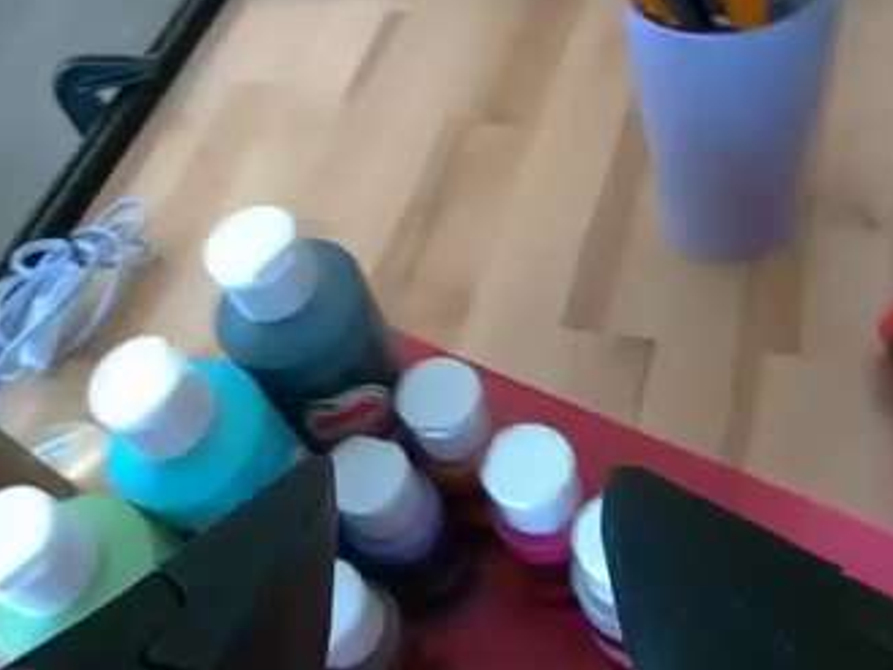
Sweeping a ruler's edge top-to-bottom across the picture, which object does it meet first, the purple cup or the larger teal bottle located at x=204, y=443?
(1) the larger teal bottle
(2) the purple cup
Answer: (2)
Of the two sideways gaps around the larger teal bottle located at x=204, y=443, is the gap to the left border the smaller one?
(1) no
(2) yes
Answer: (2)
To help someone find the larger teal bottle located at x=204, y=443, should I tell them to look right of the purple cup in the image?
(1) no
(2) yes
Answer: (1)
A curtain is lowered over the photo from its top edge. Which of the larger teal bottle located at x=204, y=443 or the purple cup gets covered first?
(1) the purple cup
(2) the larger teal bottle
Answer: (1)
